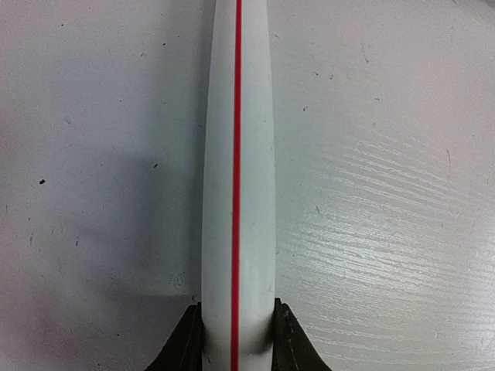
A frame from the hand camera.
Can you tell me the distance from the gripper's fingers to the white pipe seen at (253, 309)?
1.1 cm.
